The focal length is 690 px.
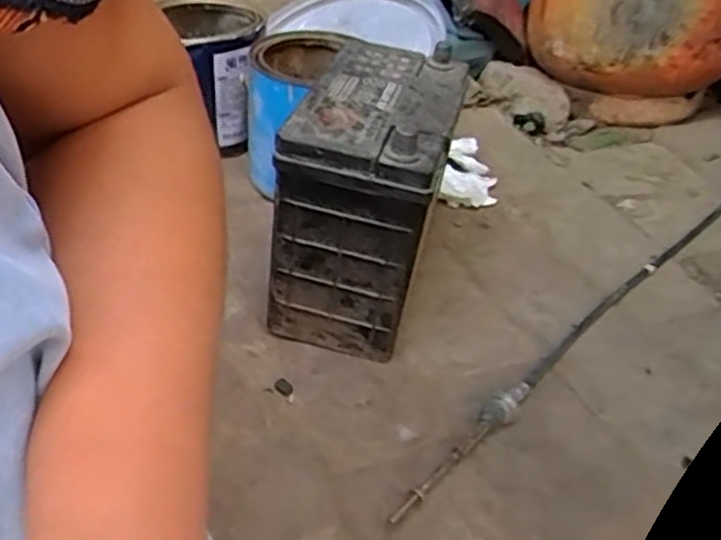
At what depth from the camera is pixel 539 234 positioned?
813mm

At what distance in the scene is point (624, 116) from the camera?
102.2 cm

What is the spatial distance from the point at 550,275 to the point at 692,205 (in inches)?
9.78

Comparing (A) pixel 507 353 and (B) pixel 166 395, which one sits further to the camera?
(A) pixel 507 353

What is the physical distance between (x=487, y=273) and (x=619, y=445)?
0.234 m

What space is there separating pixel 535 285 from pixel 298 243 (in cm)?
28.9

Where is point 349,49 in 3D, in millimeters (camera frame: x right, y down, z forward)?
(-12, -216, 681)

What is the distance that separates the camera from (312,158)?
0.524m

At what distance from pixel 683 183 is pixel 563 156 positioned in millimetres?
154

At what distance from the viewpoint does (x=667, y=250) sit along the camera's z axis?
2.583ft

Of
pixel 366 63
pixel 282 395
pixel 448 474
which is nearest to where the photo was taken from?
pixel 448 474

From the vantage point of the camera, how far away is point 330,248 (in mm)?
570

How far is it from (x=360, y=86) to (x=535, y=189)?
1.141 ft

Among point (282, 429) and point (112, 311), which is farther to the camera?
point (282, 429)

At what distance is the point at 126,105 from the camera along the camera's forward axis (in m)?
0.246

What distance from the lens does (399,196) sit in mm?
521

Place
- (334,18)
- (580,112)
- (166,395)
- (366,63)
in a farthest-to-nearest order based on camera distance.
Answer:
(334,18)
(580,112)
(366,63)
(166,395)

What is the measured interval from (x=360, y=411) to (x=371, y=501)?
8.8cm

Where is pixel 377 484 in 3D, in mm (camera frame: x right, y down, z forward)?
(13, 166, 533)

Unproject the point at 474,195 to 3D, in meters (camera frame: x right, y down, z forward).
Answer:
(0.137, -0.091, 0.849)

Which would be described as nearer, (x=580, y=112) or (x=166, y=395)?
(x=166, y=395)

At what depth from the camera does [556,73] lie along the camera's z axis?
1.043 m

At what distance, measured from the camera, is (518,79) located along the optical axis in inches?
42.09
